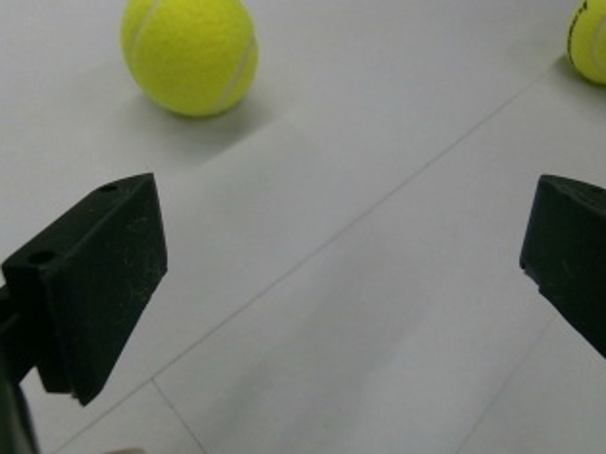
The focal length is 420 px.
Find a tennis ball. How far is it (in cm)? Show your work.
Pixel: (189, 37)
Edges: (126, 58), (256, 58)
Size in pixels = 256 - 126 = 130 px
Actual size ≈ 6.1 cm
Distance from the camera = focal length × actual size / size in pixels = 420 × 6.1 / 130 = 19.7 cm
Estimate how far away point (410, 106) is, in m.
0.253
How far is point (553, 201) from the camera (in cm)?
8.8
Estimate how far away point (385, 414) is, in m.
0.150
